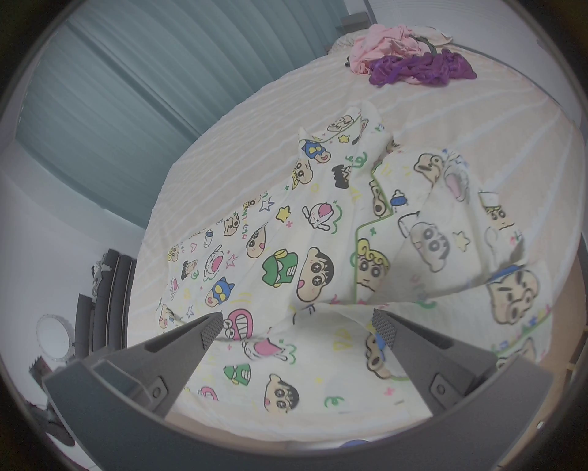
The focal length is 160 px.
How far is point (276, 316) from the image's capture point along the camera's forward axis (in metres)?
0.163

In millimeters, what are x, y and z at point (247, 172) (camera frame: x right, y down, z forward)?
(-103, -142, 337)

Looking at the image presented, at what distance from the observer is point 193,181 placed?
51.3cm

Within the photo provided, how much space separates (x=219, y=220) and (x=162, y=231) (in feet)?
1.217

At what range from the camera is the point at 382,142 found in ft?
0.508

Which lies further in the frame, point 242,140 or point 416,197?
point 242,140

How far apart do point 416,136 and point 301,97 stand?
1.364 ft

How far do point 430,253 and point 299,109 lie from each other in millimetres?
465

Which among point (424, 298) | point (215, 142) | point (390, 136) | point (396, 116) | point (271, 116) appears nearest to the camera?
point (424, 298)

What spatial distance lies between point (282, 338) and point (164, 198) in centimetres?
91.3

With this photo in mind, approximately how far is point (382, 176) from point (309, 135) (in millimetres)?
155

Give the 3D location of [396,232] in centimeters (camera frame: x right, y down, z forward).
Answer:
(9.8, -0.3, 13.5)

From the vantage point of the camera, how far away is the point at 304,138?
0.236 meters

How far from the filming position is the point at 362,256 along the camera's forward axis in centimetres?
13.8

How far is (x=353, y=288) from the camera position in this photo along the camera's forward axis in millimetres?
132

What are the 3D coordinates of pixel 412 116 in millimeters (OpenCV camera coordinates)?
(208, -206, 192)

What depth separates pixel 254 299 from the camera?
0.186 metres

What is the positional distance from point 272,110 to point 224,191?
36.8cm

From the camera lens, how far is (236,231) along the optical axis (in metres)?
0.265

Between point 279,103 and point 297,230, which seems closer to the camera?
point 297,230

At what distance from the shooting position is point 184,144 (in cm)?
116.6

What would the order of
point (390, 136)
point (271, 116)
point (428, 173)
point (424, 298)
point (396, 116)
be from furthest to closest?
1. point (271, 116)
2. point (396, 116)
3. point (390, 136)
4. point (428, 173)
5. point (424, 298)
